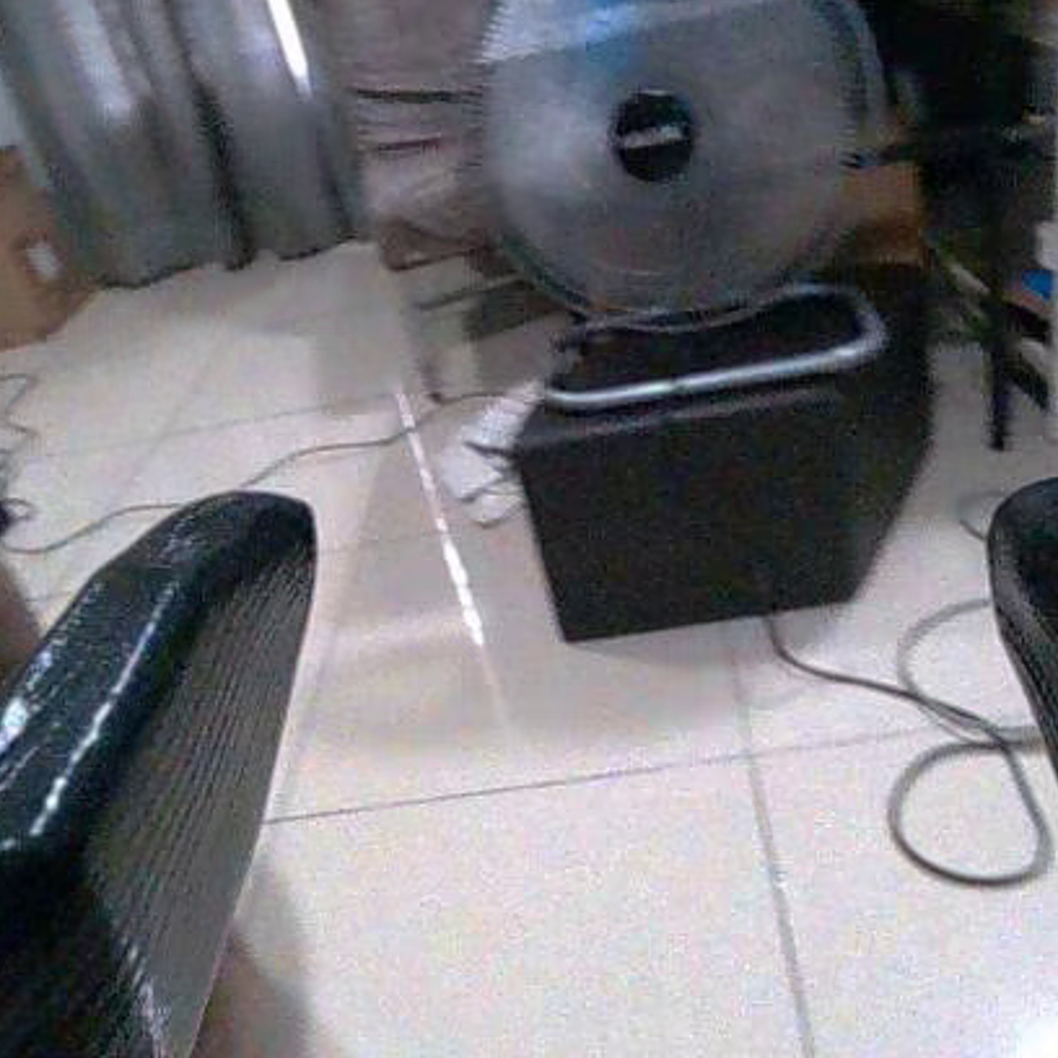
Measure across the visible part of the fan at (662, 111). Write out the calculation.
True size ≈ 40.0 cm
Edges: (483, 111), (880, 111)
Apparent size = 880 - 483 = 397 px
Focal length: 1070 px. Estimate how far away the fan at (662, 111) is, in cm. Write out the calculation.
Distance from the camera = focal length · true size / apparent size = 1070 · 40.0 / 397 = 107.8 cm
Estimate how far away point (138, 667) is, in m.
0.068
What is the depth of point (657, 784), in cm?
111.1
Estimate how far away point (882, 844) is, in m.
1.003
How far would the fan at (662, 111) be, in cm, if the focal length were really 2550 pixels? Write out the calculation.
Distance from the camera = focal length · true size / apparent size = 2550 · 40.0 / 397 = 256.9 cm
